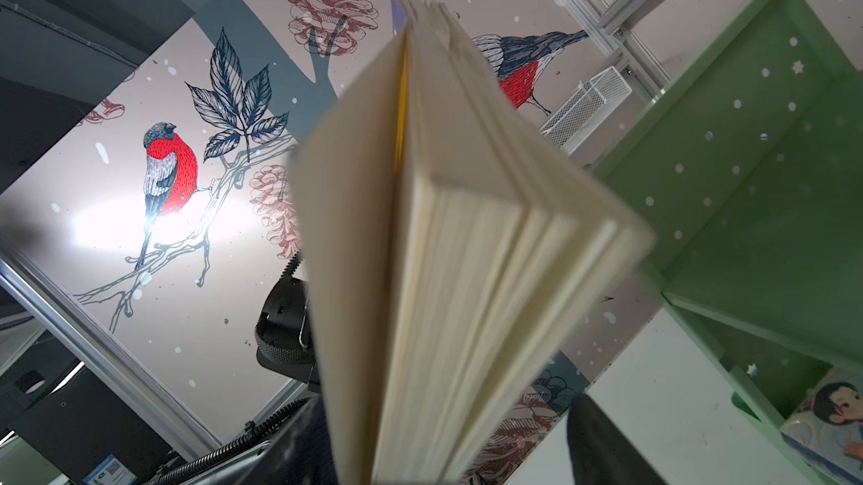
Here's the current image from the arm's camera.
The gripper's remaining advance to be level with the cartoon-cover book is 0.069 m.
The side of the gripper that the cartoon-cover book is on is the right.
To bring the jaws onto the cartoon-cover book vertically in the wrist view, the gripper should travel 0.112 m down.
